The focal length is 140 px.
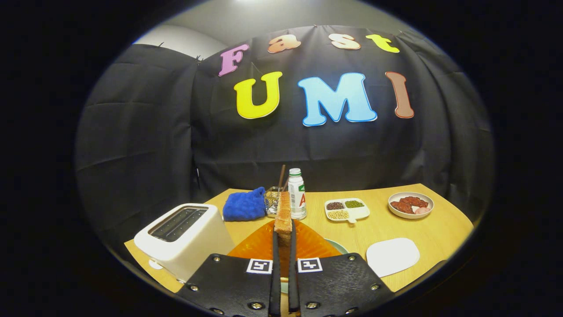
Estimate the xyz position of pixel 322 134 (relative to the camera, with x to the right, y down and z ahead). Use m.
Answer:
(0.169, -0.157, 0.642)

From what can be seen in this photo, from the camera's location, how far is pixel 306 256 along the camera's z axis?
0.249 ft

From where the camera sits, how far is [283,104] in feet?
2.204

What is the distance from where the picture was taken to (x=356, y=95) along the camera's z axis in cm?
54.0

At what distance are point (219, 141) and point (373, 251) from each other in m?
0.968

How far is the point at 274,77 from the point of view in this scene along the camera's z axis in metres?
0.657

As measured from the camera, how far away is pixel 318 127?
640mm

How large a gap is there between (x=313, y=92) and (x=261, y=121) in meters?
0.318

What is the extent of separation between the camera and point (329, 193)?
0.680 metres

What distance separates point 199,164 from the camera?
93.8 cm

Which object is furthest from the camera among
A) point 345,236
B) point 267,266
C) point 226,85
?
point 226,85

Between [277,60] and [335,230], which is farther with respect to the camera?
[277,60]

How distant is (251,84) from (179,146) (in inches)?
27.53

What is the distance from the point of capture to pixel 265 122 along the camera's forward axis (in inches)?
28.45

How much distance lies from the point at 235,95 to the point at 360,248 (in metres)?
1.008

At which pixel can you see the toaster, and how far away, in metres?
(185, 237), 0.149 metres

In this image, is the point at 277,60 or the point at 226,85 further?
the point at 226,85

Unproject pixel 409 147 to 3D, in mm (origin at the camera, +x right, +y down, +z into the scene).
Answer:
(633, -98, 532)
